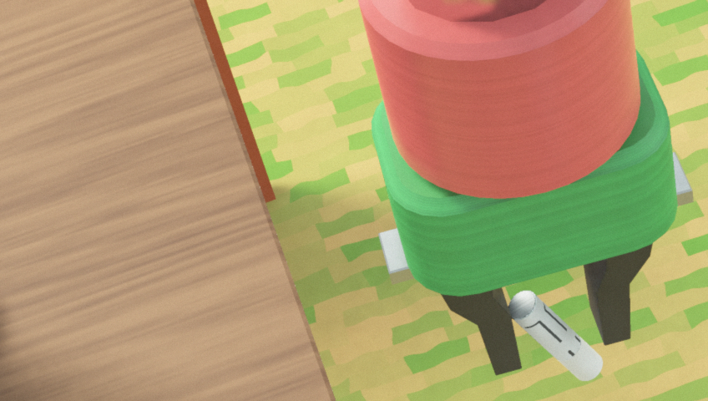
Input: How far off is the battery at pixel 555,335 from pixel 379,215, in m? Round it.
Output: 1.2m.
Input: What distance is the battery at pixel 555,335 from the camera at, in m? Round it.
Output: 0.6m.
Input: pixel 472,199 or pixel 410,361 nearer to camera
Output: Pixel 472,199.
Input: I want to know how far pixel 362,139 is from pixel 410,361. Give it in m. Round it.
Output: 0.3m.
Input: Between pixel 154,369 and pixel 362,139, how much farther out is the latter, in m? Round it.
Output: 1.0m.
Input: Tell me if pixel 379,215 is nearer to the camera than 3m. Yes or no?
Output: Yes.
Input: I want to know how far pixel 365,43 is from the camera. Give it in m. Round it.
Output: 1.9m.
